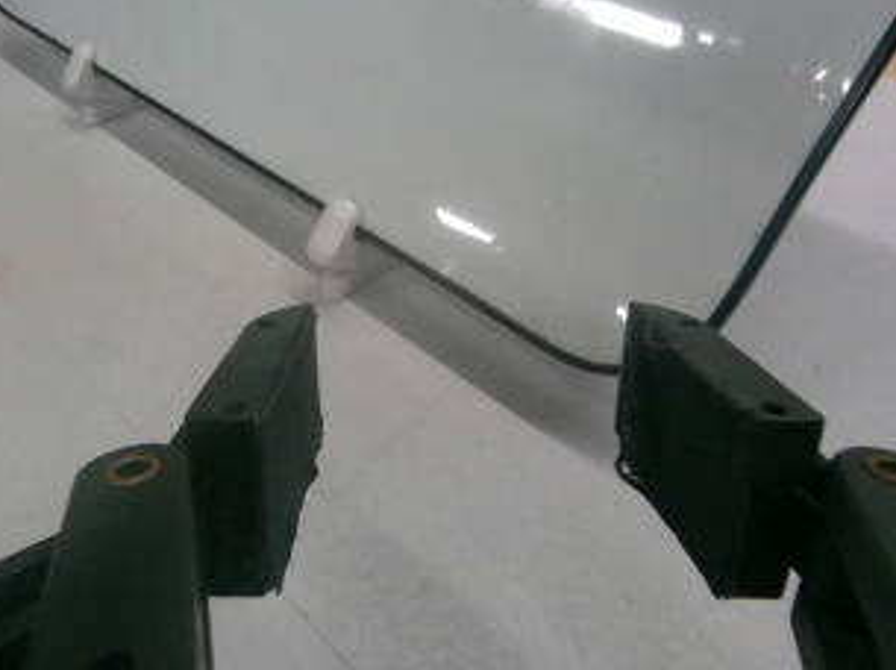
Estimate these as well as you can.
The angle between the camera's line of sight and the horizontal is 49 degrees.
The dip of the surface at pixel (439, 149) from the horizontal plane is 50 degrees.
